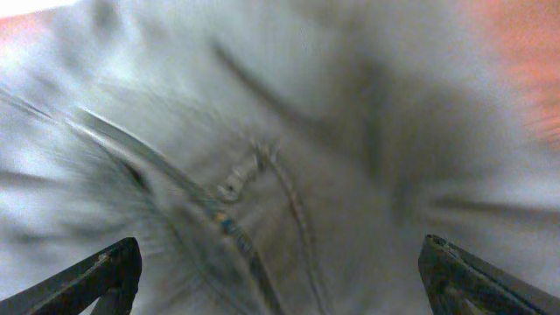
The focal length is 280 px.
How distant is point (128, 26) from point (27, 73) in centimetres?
7.1

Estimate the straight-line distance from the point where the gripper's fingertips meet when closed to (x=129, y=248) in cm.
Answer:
4.8

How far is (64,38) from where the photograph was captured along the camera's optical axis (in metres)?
0.187

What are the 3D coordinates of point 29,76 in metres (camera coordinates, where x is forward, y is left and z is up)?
(0.182, 0.160, 0.051)

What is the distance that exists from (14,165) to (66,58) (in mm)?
74

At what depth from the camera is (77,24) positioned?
189 millimetres

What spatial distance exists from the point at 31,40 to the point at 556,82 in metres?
0.339

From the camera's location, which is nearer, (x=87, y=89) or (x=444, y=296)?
(x=444, y=296)

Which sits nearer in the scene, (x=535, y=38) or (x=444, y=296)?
(x=444, y=296)

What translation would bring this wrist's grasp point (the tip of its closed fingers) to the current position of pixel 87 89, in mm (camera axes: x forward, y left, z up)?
(85, 121, 77)

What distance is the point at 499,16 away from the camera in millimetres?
185

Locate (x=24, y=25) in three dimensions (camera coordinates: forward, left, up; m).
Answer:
(0.189, 0.170, 0.087)

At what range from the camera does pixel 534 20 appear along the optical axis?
0.605 feet

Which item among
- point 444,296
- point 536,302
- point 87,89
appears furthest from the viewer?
point 87,89

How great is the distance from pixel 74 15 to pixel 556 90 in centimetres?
31.5

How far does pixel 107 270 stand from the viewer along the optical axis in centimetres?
7.8

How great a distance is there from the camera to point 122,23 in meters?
0.189

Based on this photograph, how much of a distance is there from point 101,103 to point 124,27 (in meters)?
0.055

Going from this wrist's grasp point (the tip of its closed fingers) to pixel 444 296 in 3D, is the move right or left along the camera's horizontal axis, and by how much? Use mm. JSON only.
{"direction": "right", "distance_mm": 50}

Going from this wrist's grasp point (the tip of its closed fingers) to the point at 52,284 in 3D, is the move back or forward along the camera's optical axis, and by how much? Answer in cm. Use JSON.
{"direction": "back", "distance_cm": 3.1}

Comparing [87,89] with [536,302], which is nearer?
[536,302]

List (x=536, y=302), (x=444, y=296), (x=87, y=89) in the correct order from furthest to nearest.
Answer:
(x=87, y=89), (x=444, y=296), (x=536, y=302)

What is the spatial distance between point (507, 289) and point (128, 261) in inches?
3.99

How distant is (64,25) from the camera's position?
0.189 metres

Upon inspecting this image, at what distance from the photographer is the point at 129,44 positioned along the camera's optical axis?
186 mm

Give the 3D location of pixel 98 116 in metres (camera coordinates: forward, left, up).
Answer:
(0.175, 0.111, 0.024)

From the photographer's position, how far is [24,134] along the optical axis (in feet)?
0.572
